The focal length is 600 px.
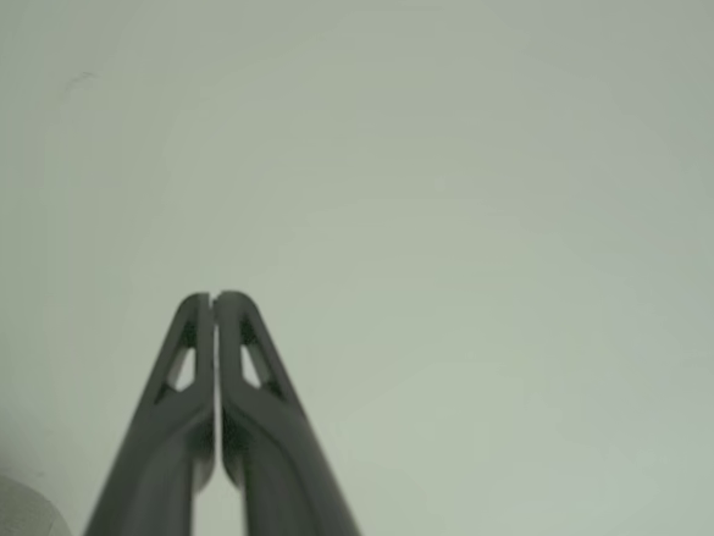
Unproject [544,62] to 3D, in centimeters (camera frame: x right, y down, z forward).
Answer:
(15.5, -17.6, 55.8)

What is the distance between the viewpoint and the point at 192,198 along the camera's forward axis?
0.561 meters

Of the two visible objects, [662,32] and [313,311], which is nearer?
[662,32]

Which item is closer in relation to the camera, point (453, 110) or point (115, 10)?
point (115, 10)

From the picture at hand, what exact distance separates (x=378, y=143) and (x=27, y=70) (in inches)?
12.70

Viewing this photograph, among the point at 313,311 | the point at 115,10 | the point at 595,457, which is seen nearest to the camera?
the point at 115,10

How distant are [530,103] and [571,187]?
102 millimetres

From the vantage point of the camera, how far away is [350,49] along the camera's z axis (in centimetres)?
51.7

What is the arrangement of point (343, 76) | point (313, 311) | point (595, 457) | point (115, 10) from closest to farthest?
point (115, 10), point (343, 76), point (313, 311), point (595, 457)

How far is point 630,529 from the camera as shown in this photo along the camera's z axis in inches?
38.07

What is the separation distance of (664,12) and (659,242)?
23.2 cm

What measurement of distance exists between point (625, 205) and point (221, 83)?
0.410 metres

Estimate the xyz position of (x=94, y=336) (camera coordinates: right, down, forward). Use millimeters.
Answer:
(-294, 79, 631)

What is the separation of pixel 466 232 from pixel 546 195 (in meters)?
0.079

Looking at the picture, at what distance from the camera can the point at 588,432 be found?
83.7 cm

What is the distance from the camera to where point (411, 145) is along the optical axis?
0.578 m

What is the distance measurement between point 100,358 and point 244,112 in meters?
0.339

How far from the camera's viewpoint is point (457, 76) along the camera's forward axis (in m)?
0.549

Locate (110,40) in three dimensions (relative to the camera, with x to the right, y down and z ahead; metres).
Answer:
(-0.203, -0.193, 0.466)

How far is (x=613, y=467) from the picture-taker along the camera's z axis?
2.886 feet

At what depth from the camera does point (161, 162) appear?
53.5 cm

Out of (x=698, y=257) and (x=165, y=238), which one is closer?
(x=165, y=238)

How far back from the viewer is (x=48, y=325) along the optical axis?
0.612 meters
